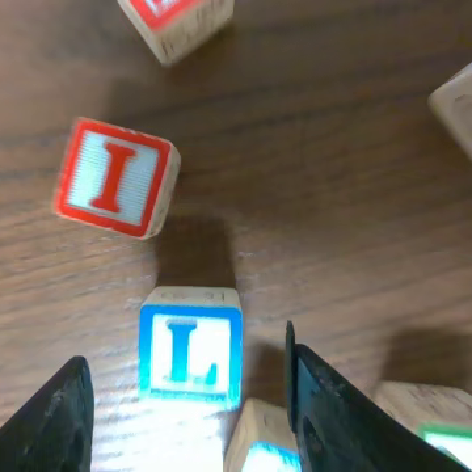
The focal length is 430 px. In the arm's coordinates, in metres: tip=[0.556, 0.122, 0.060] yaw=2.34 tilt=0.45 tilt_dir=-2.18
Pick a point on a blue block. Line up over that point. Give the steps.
Blue block: at (189, 334)
Going straight down, the gripper lands at: (187, 356)
Error right in the image ≈ 0.001 m
Error up in the image ≈ 0.006 m
Image right, in the arm's axes = (cos(yaw), sin(yaw)) = (cos(2.34), sin(2.34)) = (-0.696, 0.718)
Image up, in the arm's axes = (-sin(yaw), cos(yaw)) = (-0.718, -0.696)
Move = error right · image right + error up · image up = 0.001 · (-0.696, 0.718) + 0.006 · (-0.718, -0.696) = (-0.005, -0.003) m
Target = tip + move = (0.556, 0.122) + (-0.005, -0.003) = (0.551, 0.119) m
Length of the move = √((-0.005)² + (-0.003)²) = 0.006 m
Lined up already (within 0.02 m)? 0.006 < 0.02, so yes
